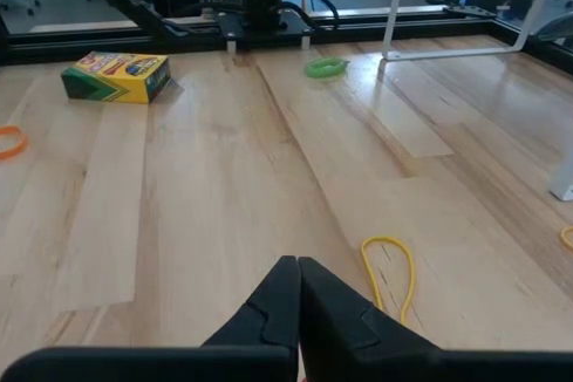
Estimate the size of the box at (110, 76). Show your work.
Actual span ≈ 11.1 cm
Edge pixels: (62, 74), (168, 80)
Apparent span = sqrt((168 - 62)^2 + (80 - 74)^2) = 106 px
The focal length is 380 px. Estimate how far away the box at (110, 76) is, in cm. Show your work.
Distance = focal length * actual span / apparent span = 380 * 11.1 / 106 = 39.8 cm
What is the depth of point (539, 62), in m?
0.51
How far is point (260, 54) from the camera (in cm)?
52.8
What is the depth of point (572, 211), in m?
0.28
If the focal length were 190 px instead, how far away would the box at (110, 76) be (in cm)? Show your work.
Distance = focal length * actual span / apparent span = 190 * 11.1 / 106 = 19.9 cm
